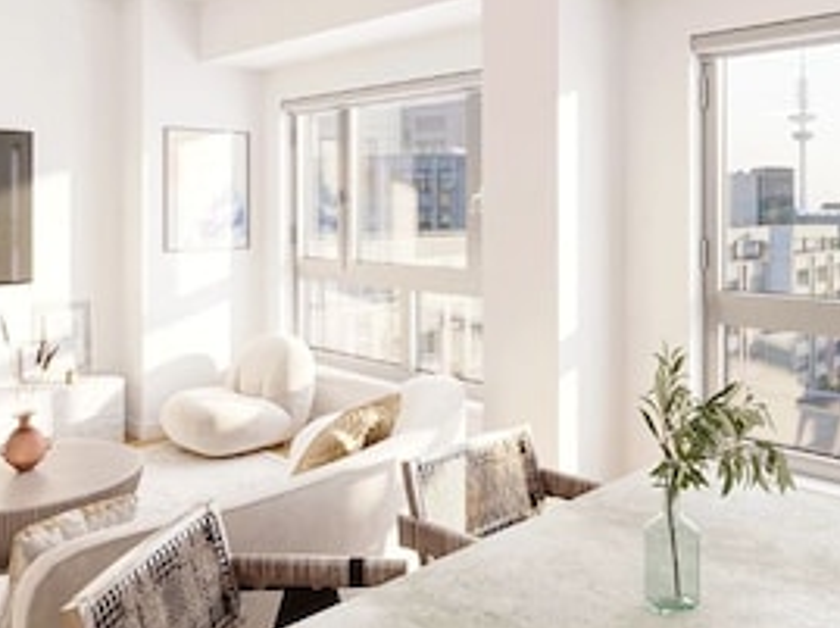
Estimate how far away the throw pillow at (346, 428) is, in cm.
287.1
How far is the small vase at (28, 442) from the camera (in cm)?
334.2
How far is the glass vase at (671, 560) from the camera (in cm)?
155.4
